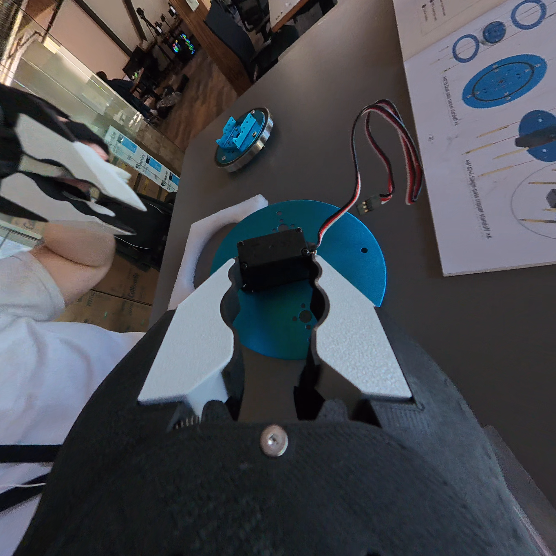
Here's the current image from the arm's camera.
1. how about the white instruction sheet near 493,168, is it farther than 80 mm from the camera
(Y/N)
Y
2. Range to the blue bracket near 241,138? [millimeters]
285 mm
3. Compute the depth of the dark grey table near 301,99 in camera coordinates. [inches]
11.2 in
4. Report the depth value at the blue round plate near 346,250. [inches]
6.1 in
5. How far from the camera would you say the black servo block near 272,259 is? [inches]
5.2 in
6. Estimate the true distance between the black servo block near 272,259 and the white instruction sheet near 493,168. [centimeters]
14.0 cm
